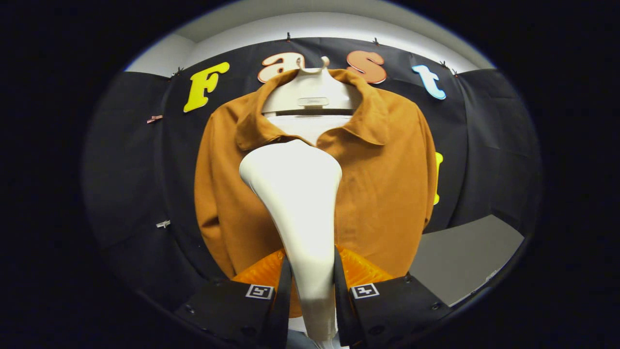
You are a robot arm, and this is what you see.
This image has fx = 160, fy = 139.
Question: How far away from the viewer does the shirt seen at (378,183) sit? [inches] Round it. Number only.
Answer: 8

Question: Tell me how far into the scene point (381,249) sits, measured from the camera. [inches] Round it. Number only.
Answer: 9

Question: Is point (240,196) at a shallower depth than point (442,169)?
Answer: Yep

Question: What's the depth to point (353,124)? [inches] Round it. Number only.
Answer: 7

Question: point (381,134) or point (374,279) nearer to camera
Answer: point (374,279)

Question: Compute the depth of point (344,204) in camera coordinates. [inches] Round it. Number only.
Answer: 9

